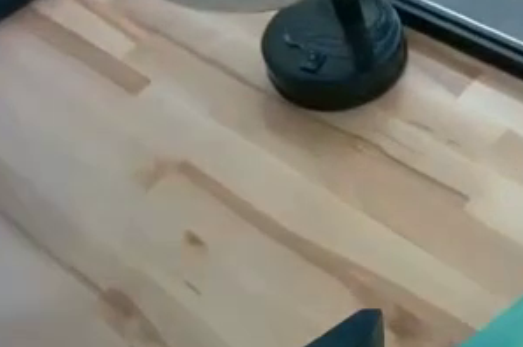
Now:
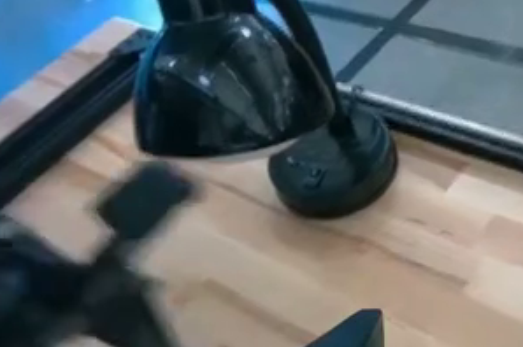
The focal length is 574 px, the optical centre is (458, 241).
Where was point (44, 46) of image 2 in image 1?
out of view
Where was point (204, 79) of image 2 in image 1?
out of view
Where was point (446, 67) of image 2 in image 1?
out of view
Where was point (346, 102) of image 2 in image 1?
out of view
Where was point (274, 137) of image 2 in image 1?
out of view
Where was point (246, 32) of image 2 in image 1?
out of view
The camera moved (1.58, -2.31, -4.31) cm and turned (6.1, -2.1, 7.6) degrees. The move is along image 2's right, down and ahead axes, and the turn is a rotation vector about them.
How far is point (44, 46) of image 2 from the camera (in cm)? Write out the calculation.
Match in image 1: out of view, so can't triangulate
Depth by eye ≈ 251.3 cm
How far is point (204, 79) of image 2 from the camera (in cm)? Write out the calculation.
Match in image 1: out of view, so can't triangulate
Depth by eye ≈ 33.7 cm
